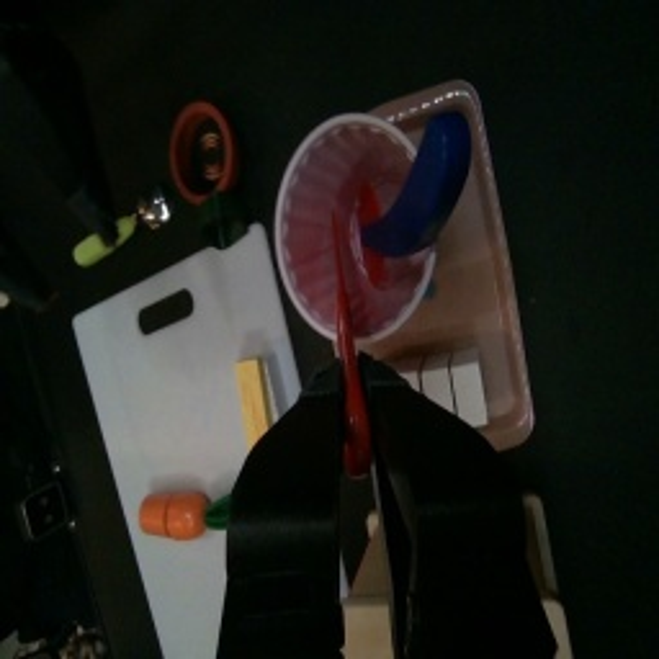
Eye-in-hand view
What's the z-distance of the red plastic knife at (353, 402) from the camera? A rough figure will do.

It's roughly 12 centimetres from the lens.

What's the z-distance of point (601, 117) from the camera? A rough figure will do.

It's roughly 27 centimetres from the lens.

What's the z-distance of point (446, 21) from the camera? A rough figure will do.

It's roughly 30 centimetres from the lens.

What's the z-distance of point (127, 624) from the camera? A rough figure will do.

It's roughly 52 centimetres from the lens.

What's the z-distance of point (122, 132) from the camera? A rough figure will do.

It's roughly 42 centimetres from the lens.

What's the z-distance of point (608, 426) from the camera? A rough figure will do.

It's roughly 30 centimetres from the lens.

